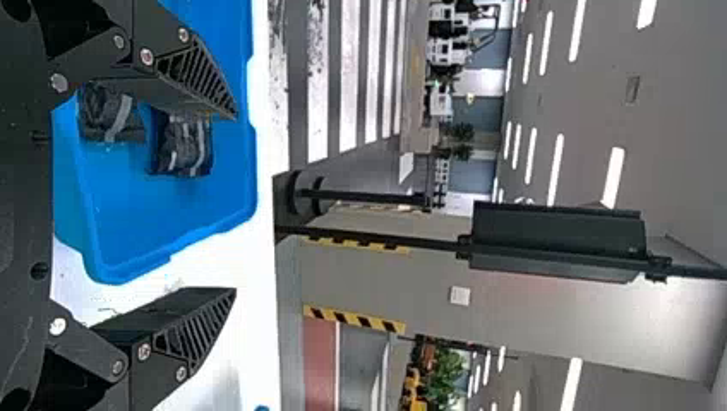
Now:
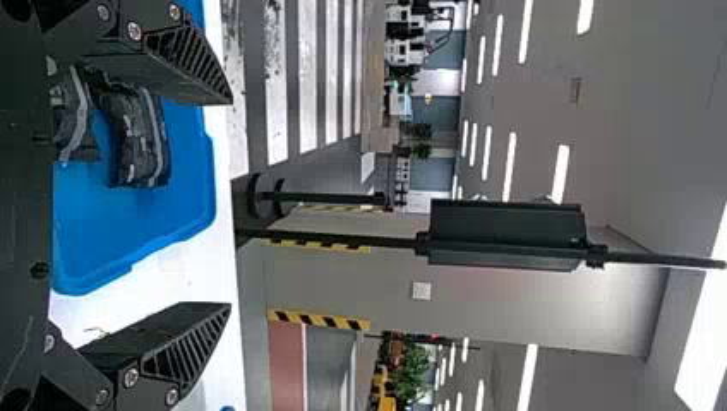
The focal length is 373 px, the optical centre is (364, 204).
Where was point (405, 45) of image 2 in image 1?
[448, 44]
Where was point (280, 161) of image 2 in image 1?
[319, 159]
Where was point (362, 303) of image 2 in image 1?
[399, 306]
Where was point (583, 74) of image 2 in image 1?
[641, 72]
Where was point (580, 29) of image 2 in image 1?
[640, 24]
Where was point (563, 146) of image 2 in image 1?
[617, 148]
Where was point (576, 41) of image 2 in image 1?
[634, 37]
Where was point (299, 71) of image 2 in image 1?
[340, 69]
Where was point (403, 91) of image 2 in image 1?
[445, 91]
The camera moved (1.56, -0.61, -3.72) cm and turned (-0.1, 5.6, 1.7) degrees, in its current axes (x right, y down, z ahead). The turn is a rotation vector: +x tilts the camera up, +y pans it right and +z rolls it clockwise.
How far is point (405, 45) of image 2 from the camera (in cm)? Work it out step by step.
In image 1: (448, 44)
Lens distortion: small
With the camera's turn undone = (448, 44) rotated by (0.1, -5.6, -1.7) degrees = (406, 44)
Shift in x = 406 - 405 = 1 px, too small to triangulate
Depth by eye ≈ 919.6 cm
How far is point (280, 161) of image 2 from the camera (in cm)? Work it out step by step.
In image 1: (319, 159)
Lens distortion: small
With the camera's turn undone = (319, 159) rotated by (0.1, -5.6, -1.7) degrees = (280, 159)
Shift in y = 159 - 161 = -2 px, too small to triangulate
Depth by eye ≈ 300.9 cm
